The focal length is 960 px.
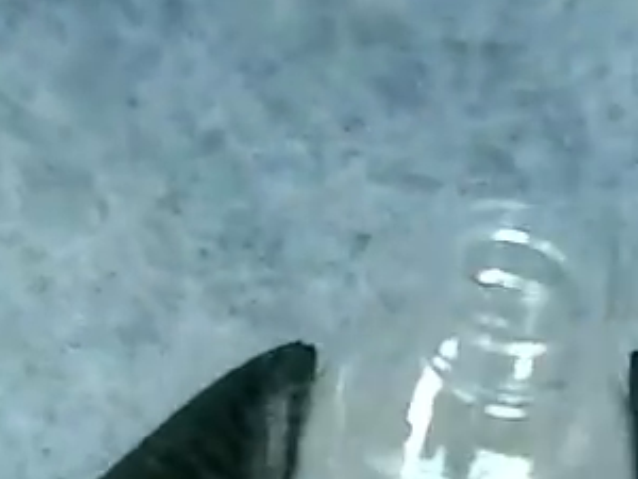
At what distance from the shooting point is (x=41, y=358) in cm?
15.4

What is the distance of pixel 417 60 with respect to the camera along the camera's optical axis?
4.36 inches

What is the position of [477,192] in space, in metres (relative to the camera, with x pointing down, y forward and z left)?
(-0.006, 0.119, -0.020)

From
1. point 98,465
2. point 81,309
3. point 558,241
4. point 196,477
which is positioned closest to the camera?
point 196,477

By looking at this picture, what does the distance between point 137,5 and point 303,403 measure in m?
0.050

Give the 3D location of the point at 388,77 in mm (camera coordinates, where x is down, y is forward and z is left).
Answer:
(-19, 113, -8)

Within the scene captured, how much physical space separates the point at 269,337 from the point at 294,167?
0.029 m

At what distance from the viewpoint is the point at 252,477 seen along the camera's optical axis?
101 mm

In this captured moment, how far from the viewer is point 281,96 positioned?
11.8cm

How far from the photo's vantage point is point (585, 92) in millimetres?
108

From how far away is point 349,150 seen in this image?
12.0cm

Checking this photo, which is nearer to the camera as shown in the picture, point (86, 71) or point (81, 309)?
point (86, 71)

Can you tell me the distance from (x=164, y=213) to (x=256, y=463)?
0.042 m

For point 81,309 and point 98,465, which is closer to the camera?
point 81,309

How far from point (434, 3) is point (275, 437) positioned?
51mm

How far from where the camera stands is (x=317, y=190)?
12.4 centimetres

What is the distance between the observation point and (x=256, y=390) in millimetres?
111
